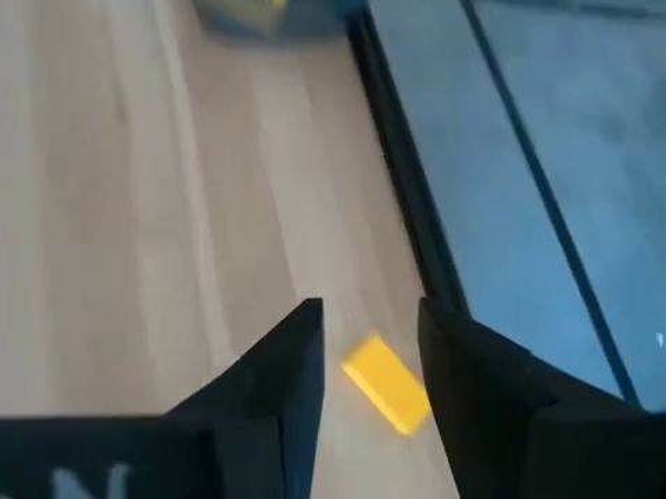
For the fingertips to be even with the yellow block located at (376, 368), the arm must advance 14.9 centimetres.
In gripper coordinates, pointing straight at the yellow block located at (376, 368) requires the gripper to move down.
